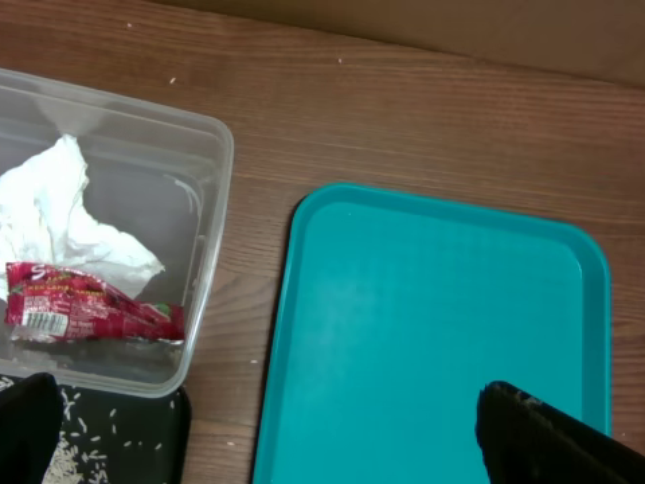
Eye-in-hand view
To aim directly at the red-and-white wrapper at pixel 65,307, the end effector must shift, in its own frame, down.
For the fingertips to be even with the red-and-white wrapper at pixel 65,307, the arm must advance 20.2 centimetres.
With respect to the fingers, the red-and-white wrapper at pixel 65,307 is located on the left.
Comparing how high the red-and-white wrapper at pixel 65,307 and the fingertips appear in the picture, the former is higher.
